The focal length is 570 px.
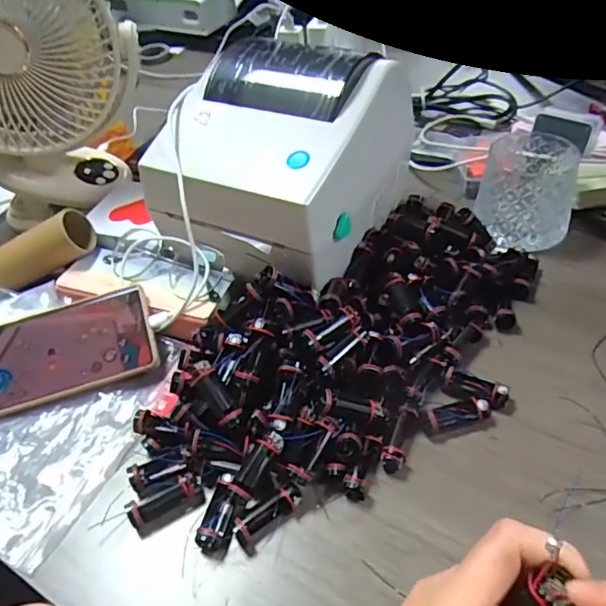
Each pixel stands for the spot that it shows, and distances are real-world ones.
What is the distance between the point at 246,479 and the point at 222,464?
0.100 ft

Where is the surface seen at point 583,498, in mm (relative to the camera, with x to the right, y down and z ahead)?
(180, 125, 364)

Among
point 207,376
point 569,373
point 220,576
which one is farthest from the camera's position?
point 569,373

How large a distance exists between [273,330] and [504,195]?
270 millimetres

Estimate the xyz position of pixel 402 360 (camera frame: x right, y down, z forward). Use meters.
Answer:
(0.074, 0.042, 0.420)

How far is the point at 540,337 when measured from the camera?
461 millimetres

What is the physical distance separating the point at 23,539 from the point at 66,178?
1.278 ft

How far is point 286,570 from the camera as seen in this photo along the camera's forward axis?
352 millimetres

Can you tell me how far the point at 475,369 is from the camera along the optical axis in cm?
44.2

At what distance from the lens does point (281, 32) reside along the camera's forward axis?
0.804 m

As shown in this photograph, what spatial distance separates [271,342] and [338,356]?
4.9cm

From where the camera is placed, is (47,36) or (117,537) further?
(47,36)

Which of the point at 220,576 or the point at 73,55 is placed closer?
the point at 220,576

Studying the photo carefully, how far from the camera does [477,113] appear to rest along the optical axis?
751 mm

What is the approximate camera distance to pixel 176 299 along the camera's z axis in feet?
1.612

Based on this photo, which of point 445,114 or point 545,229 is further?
point 445,114

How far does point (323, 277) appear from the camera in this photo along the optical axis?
469 mm

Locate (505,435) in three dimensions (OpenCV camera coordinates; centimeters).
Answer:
(14.3, 9.4, 40.0)

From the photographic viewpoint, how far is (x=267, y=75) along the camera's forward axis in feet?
1.560

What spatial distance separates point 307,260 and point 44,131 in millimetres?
329

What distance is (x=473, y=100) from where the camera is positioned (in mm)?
756

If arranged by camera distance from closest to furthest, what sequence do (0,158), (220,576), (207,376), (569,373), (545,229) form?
(220,576) < (207,376) < (569,373) < (545,229) < (0,158)

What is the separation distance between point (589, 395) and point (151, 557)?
12.83 inches
